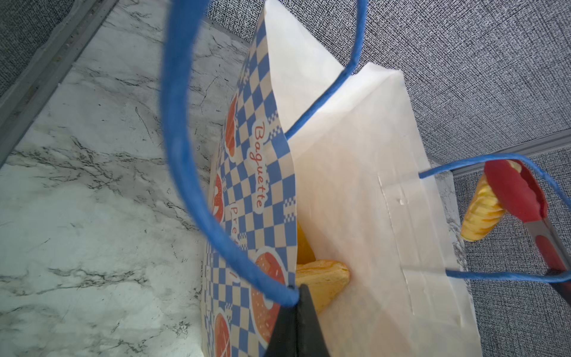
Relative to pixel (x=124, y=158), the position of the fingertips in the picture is lower.
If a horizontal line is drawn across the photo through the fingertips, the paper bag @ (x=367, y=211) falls above it.
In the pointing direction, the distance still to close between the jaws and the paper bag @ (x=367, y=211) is 10.5 centimetres.
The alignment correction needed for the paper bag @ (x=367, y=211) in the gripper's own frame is 7.9 centimetres right and 2.7 centimetres down.
